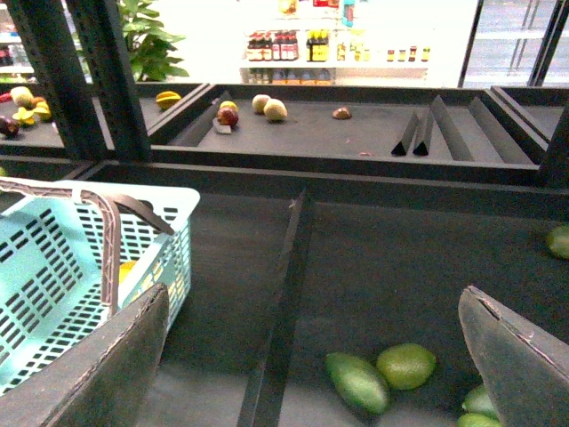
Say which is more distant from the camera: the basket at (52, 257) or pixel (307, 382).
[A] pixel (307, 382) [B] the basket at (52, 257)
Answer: B
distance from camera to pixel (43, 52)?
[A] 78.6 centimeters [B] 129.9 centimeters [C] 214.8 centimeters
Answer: A
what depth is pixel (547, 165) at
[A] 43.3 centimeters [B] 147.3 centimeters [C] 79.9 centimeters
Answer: C
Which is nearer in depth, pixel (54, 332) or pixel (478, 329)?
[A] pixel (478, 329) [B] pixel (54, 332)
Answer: A
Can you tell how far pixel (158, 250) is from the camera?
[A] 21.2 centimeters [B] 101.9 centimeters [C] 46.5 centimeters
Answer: C
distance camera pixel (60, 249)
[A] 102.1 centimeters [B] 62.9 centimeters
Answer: B
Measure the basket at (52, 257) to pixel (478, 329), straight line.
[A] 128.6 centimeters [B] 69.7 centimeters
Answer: B
